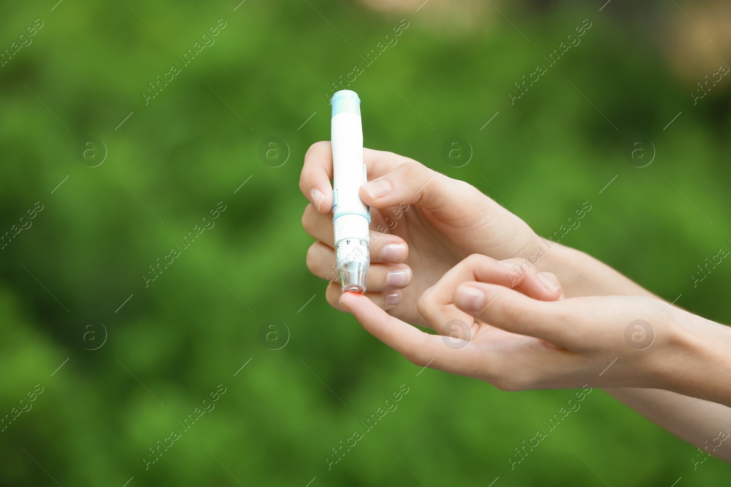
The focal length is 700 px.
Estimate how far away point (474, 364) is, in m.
0.32
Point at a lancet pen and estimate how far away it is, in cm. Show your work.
Pixel: (348, 192)
Endpoints: (345, 90), (354, 290)
Apparent span = √((354 - 345)² + (290 - 90)²) = 200 px
Actual span ≈ 10.4 cm
Distance from the camera = focal length × actual span / apparent span = 700 × 10.4 / 200 = 36.4 cm
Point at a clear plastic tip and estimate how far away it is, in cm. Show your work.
Pixel: (352, 264)
Endpoints: (344, 217), (354, 291)
Apparent span = √((354 - 344)² + (291 - 217)²) = 75 px
Actual span ≈ 3.8 cm
Distance from the camera = focal length × actual span / apparent span = 700 × 3.8 / 75 = 35.5 cm
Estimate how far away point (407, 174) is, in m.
0.38
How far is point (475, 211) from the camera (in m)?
0.41
